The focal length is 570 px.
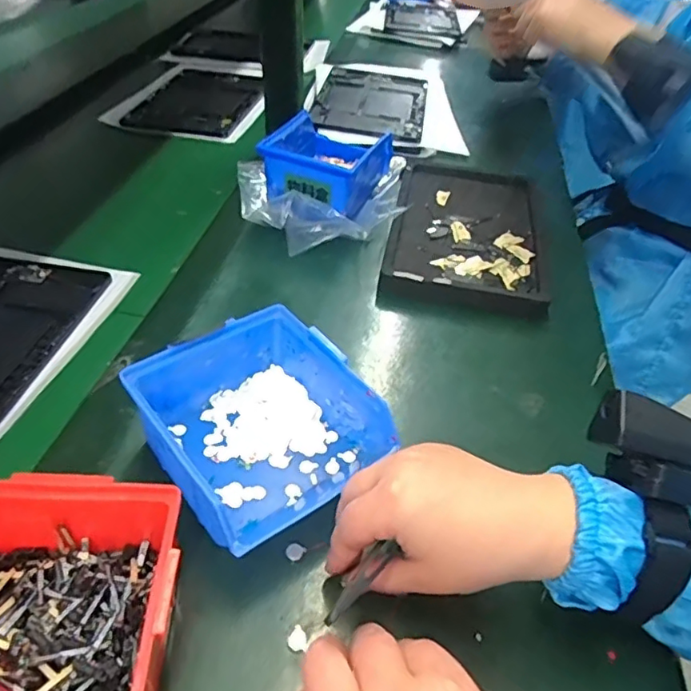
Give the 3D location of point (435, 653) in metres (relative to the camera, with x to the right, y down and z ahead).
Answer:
(0.039, 0.133, 0.244)

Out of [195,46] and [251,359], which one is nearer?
[251,359]

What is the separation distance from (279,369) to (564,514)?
0.748 feet

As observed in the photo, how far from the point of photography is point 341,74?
0.886 metres

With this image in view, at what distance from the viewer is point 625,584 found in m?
0.262

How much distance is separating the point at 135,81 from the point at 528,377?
3.117 ft

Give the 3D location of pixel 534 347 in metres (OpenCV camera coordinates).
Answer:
(0.160, 0.002, 0.480)

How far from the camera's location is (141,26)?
1.443m

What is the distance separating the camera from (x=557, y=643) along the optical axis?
0.311 metres

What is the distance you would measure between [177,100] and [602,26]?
0.565 metres

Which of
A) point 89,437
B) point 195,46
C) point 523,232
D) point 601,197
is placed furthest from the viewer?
point 195,46

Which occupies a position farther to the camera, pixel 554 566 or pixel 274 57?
pixel 274 57

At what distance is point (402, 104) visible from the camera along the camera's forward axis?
81.4 centimetres

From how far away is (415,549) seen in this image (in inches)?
10.72

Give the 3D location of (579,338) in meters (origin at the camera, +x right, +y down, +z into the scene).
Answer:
(0.203, -0.006, 0.492)

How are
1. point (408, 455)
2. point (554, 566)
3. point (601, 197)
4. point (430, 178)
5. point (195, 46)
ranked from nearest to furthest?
1. point (554, 566)
2. point (408, 455)
3. point (430, 178)
4. point (601, 197)
5. point (195, 46)

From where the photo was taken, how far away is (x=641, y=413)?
0.275m

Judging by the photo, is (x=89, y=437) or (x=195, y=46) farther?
(x=195, y=46)

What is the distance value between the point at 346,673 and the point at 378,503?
2.86 inches

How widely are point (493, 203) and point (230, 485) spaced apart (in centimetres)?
43.4

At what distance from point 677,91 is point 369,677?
18.74 inches

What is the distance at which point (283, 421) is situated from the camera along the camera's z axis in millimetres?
400

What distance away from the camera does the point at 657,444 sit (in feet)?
0.881
